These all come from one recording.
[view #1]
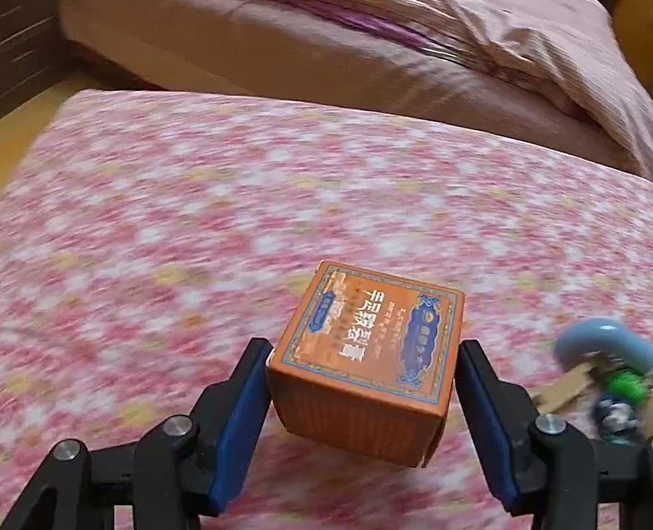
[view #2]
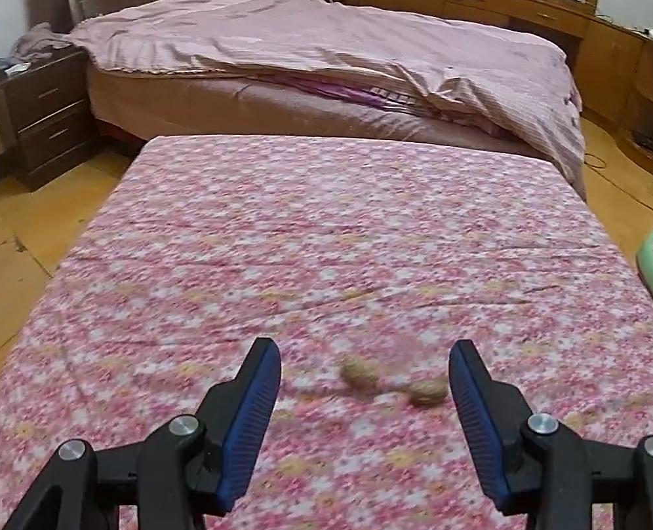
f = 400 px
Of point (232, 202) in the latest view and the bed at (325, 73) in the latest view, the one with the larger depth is the bed at (325, 73) in the latest view.
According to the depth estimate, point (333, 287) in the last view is 31.4 centimeters from the camera.
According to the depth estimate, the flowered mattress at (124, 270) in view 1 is 17.6 centimeters from the camera.
